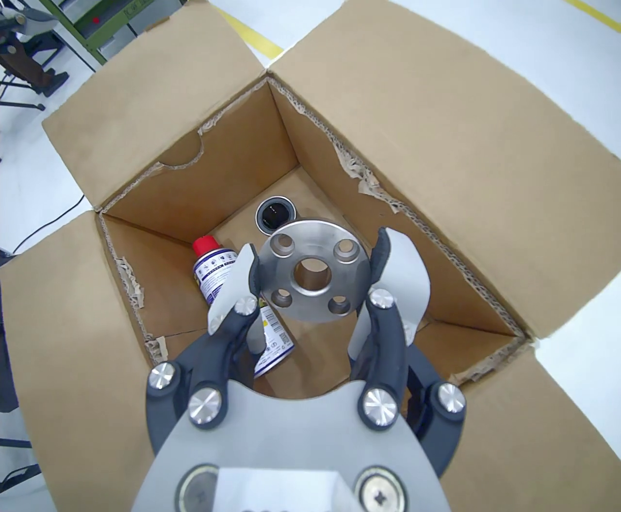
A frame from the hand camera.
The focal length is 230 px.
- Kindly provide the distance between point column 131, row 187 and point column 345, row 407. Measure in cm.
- A string stretched from point column 131, row 187 to point column 345, row 407 would measure 27.8 centimeters.
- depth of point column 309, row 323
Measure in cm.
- The depth of point column 309, row 323 is 31.1 centimeters.
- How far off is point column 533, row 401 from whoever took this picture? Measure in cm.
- From the lens, point column 533, row 401 is about 11.7 centimeters away.
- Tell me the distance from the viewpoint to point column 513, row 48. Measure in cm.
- By my estimate, point column 513, row 48 is 96.8 centimeters from the camera.
